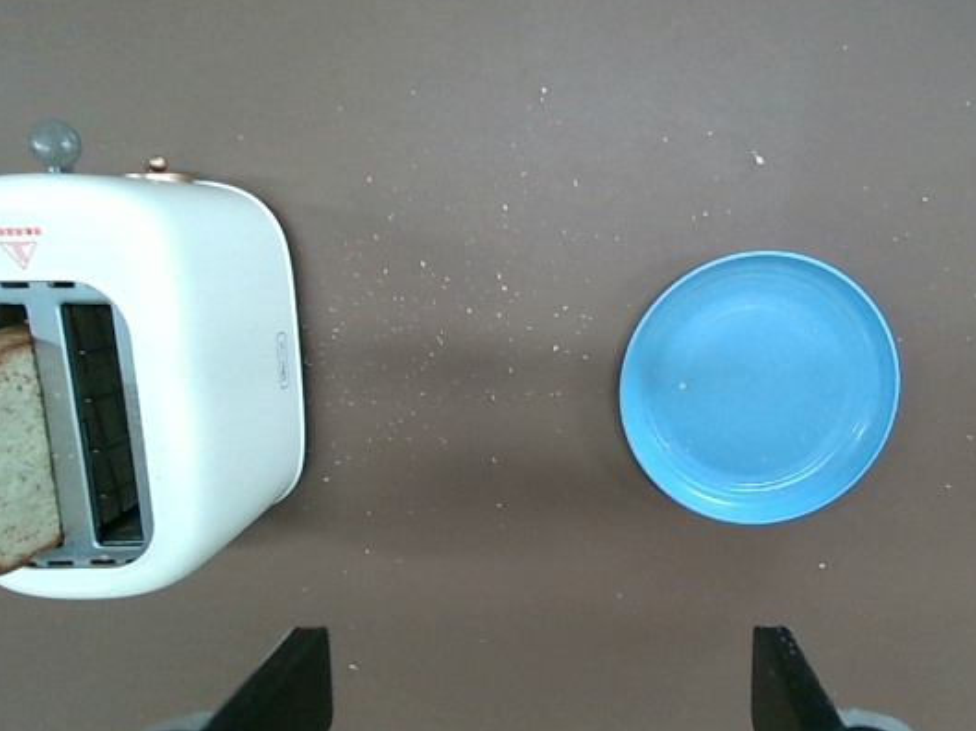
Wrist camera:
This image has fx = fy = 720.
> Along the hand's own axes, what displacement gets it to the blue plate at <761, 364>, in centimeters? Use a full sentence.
Go 13.3 cm to the right, 3.6 cm up and 35.7 cm forward.
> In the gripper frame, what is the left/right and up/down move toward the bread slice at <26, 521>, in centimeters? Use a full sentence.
The gripper should go 26.5 cm to the left and 2.7 cm down.
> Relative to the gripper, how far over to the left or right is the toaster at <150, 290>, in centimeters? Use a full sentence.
The lateral shift required before the jaws line up with the toaster at <150, 290> is 20.4 cm to the left.
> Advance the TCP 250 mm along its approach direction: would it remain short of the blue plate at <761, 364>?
Yes.
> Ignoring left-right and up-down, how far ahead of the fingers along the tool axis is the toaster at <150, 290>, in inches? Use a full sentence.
Projected onto the approach axis, the distance from the fingertips to the toaster at <150, 290> comes to 7.4 in.
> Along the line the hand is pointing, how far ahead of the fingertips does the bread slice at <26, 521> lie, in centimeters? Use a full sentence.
In the pointing direction, the distance still to close between the jaws and the bread slice at <26, 521> is 17.9 cm.
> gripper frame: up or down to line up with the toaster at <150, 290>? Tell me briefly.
It's up.
